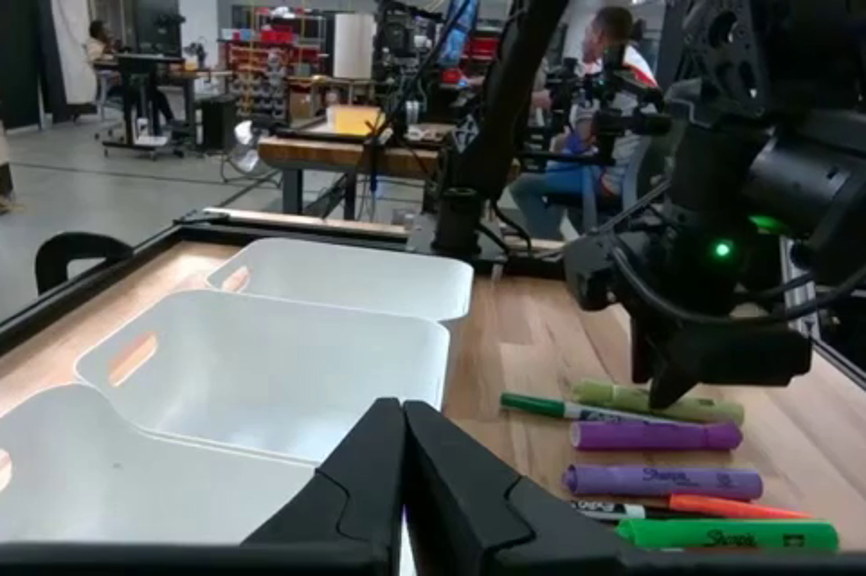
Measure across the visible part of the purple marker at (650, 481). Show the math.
True size ~ 12.0 cm
Edges: (564, 478), (762, 485)
Size in the image = sqrt((762 - 564)**2 + (485 - 478)**2) = 198 px
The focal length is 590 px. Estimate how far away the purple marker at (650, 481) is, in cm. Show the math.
Distance = focal length * true size / size in the image = 590 * 12.0 / 198 = 35.8 cm
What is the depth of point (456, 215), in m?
0.708
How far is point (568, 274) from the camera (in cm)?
40.1
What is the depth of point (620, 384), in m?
0.491
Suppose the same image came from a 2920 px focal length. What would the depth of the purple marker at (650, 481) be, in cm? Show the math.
Distance = focal length * true size / size in the image = 2920 * 12.0 / 198 = 177.0 cm
